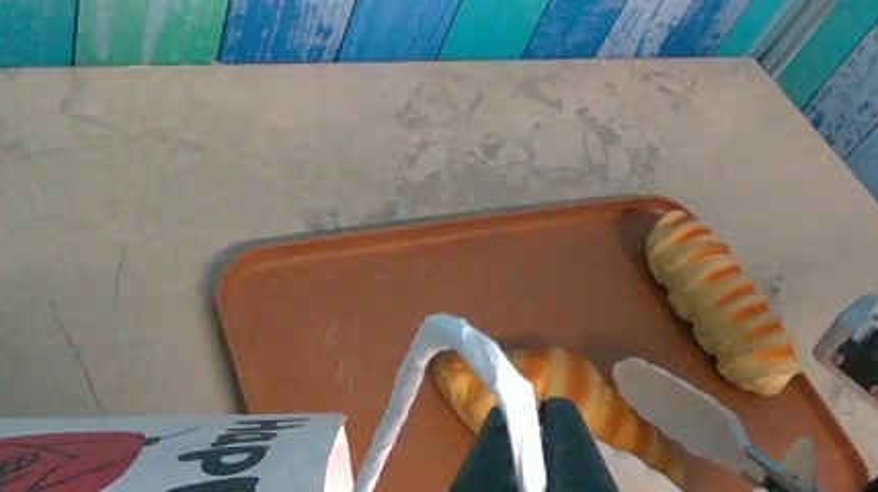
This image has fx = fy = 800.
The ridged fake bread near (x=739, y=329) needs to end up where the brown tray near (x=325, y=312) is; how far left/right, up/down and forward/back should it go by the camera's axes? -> 25.9 cm left, 2.8 cm up, 8.9 cm back
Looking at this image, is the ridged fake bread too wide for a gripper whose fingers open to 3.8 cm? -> Yes
